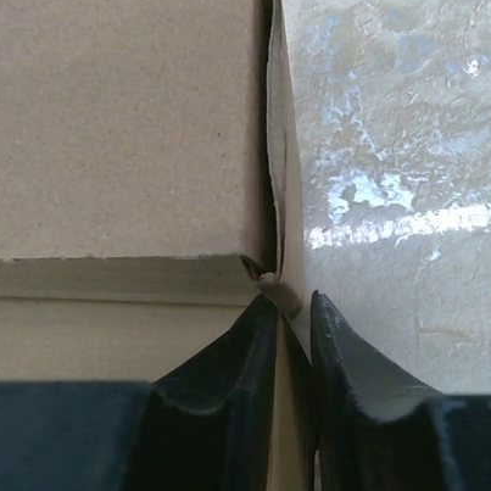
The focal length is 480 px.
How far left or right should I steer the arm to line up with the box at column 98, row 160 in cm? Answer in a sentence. In the left-right direction, the box is displaced from the claw by 3.8 centimeters left.
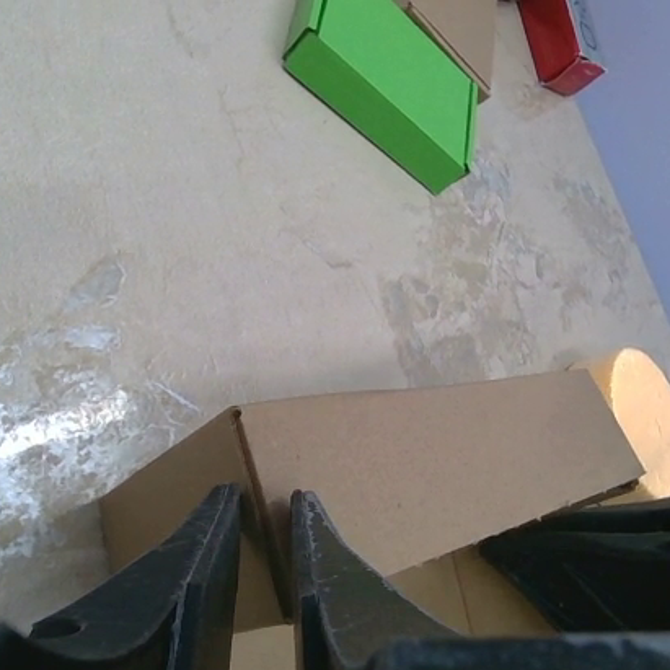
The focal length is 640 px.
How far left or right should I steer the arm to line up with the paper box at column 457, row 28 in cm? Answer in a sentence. In the left-right direction, the paper box at column 457, row 28 is displaced from the claw by 11.5 centimeters right.
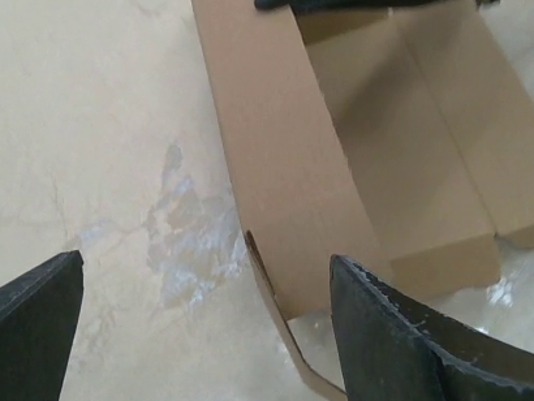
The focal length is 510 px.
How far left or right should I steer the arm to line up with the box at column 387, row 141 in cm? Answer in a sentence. In the left-right direction, the box at column 387, row 141 is displaced from the claw by 11.0 centimeters right.
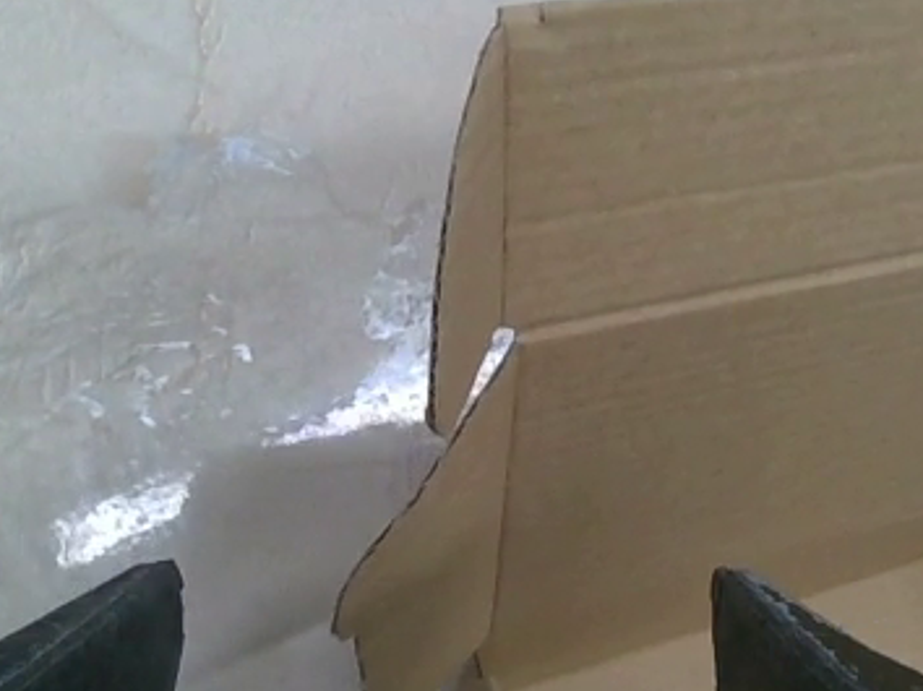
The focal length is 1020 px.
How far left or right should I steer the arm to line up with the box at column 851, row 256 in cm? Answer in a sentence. In the left-right direction, the box at column 851, row 256 is displaced from the claw by 6.9 centimeters right.
